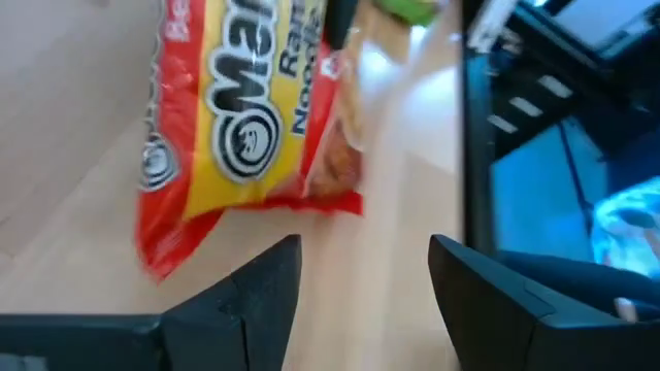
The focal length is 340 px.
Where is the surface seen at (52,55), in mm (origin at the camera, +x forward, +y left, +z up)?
(148, 126, 60)

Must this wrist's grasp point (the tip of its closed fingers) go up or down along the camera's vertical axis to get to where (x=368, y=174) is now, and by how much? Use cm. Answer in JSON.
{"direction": "up", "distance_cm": 2.8}

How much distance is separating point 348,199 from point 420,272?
2.25 inches

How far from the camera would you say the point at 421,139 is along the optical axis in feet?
0.79

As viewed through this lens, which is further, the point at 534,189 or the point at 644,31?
the point at 534,189

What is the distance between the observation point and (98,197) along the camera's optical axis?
129 mm

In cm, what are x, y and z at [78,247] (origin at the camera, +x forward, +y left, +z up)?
(11.9, 9.1, -2.1)

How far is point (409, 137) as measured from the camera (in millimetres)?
237

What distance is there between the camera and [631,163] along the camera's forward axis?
2207mm

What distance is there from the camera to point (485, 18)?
1.156 feet

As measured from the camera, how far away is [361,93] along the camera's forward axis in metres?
0.23

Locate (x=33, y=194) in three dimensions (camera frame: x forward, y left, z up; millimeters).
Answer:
(120, 109, -2)

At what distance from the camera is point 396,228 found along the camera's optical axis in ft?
0.63

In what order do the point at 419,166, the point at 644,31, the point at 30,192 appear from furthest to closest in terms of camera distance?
the point at 644,31 → the point at 419,166 → the point at 30,192

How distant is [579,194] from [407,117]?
7.978 ft

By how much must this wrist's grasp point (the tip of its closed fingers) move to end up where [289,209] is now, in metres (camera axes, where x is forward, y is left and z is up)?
(0.056, 0.032, 0.009)

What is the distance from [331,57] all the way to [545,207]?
2.12 meters

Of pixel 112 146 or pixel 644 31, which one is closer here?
pixel 112 146

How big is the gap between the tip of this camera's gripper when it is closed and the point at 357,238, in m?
0.07

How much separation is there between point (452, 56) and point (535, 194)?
6.179ft

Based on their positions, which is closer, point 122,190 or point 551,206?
point 122,190

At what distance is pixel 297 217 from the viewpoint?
0.542ft

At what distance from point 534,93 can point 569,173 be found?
2.16m

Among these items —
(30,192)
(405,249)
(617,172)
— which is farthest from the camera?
(617,172)

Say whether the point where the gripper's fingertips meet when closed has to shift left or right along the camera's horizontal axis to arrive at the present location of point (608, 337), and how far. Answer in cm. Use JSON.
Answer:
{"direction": "right", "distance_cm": 2.7}

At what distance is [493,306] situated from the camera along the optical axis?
0.07m

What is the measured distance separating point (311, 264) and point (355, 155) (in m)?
0.07
